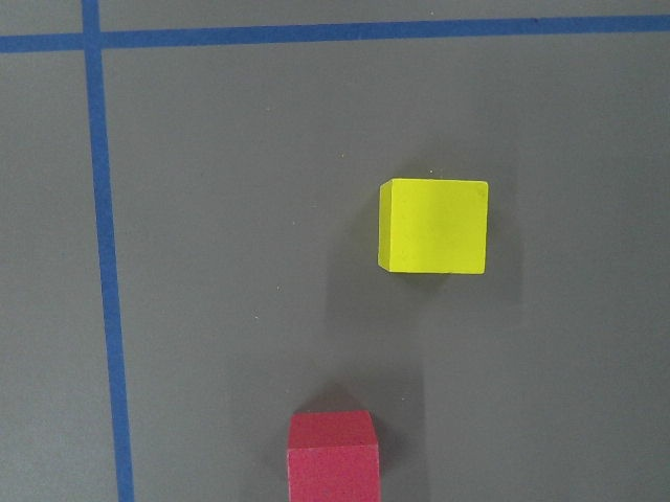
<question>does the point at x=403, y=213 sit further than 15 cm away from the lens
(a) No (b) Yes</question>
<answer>(b)</answer>
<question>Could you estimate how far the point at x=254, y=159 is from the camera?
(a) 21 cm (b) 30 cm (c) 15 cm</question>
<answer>(b)</answer>
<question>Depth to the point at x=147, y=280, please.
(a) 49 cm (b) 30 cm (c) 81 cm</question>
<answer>(b)</answer>
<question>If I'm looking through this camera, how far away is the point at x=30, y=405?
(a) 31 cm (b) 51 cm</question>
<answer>(a)</answer>
